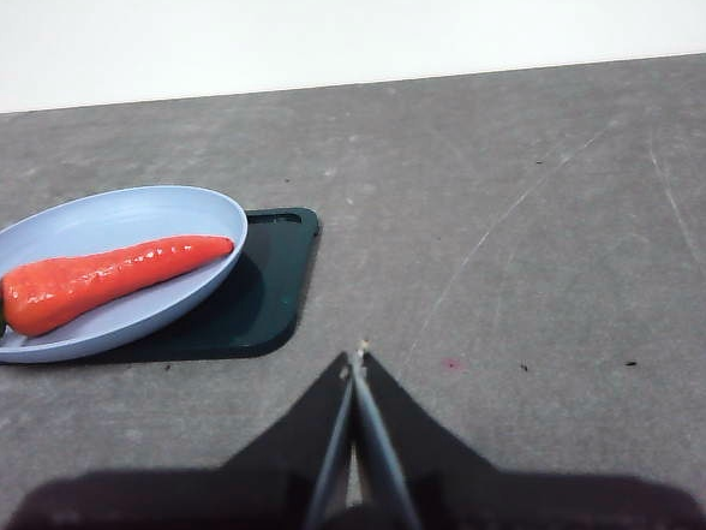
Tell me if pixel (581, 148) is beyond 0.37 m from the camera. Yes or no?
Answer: Yes
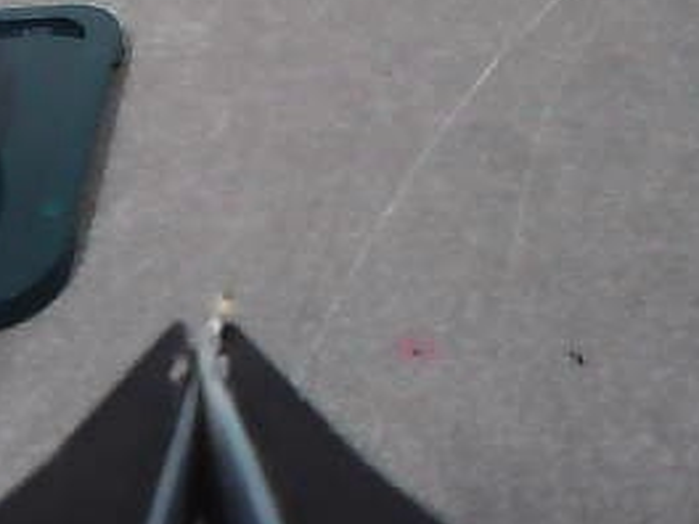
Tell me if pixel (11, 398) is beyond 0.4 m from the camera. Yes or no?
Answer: No
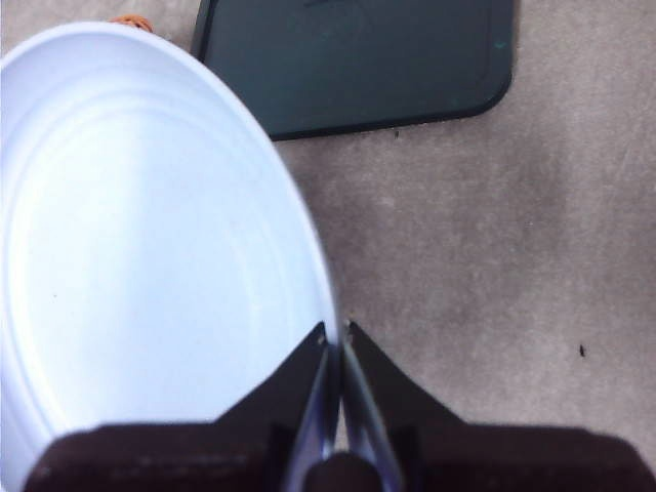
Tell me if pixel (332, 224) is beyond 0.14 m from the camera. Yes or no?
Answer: Yes
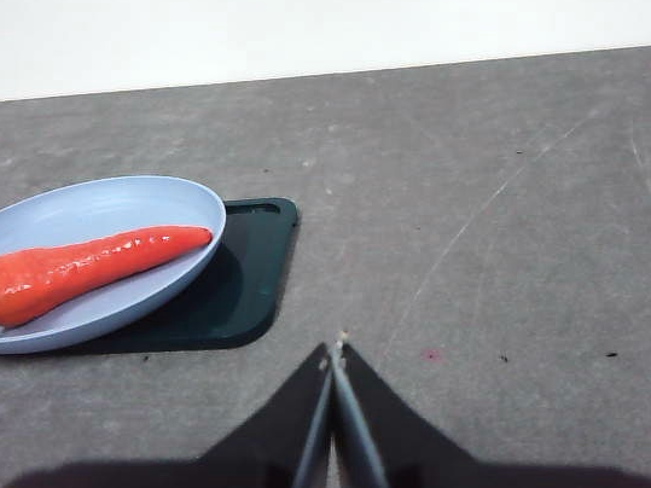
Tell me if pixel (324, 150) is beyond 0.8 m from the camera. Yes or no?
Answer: No
